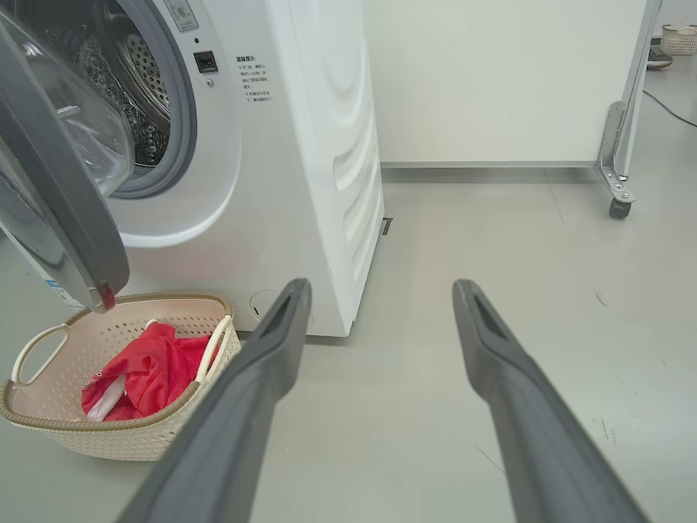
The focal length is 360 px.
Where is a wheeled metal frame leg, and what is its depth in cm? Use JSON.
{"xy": [605, 167], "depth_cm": 86.8}
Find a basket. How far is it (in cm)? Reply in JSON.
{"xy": [40, 400], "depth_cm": 48.3}
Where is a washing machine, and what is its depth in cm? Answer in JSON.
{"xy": [175, 103], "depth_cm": 40.9}
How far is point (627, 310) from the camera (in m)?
0.611
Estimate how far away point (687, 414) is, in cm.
46.1
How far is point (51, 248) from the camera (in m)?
0.282
